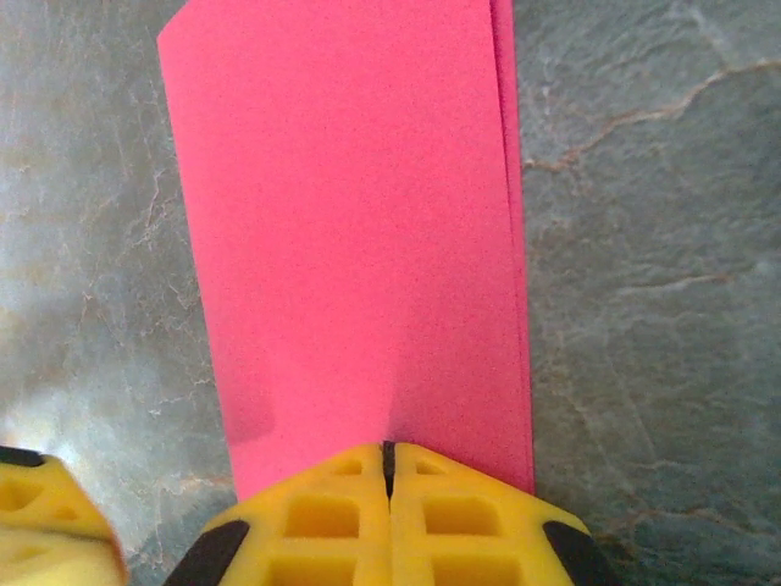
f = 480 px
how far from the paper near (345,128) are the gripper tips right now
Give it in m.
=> ~0.066 m
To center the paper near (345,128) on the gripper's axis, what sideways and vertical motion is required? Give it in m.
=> left 0.009 m, up 0.061 m
